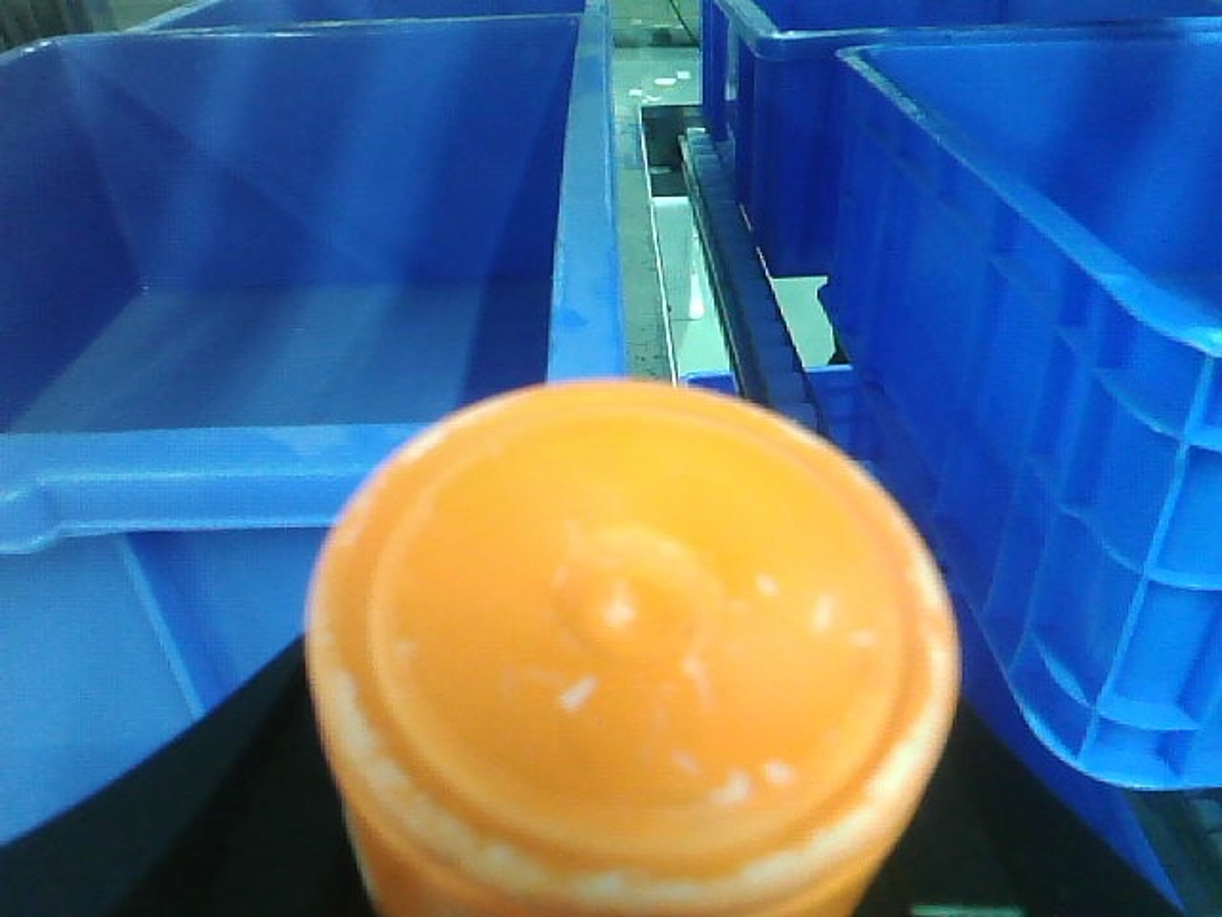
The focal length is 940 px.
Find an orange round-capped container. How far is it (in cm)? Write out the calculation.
Pixel: (631, 633)
Edge pixels: (306, 648), (957, 648)
Apparent span = 957 − 306 = 651 px
Physical span ≈ 5.2 cm
Distance from the camera = focal length × physical span / apparent span = 940 × 5.2 / 651 = 7.5 cm
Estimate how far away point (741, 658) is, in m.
0.072
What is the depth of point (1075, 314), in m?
0.287
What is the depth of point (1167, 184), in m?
0.576
